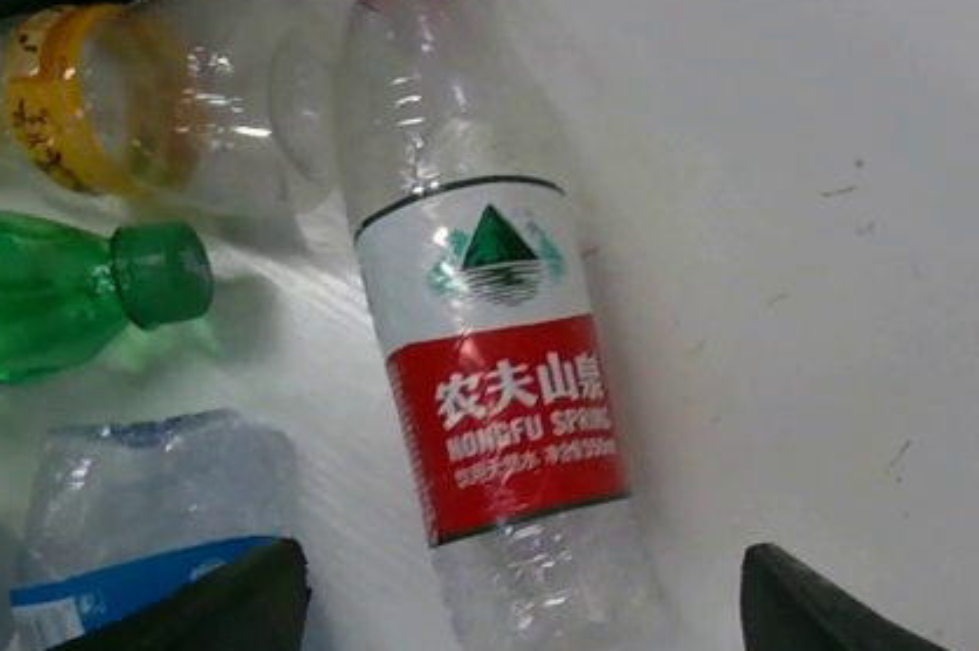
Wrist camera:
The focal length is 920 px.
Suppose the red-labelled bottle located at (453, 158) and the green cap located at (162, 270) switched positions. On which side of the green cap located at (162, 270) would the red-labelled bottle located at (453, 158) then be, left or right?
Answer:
left
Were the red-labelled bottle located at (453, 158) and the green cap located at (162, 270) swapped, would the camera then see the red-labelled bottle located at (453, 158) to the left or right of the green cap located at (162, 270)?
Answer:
left
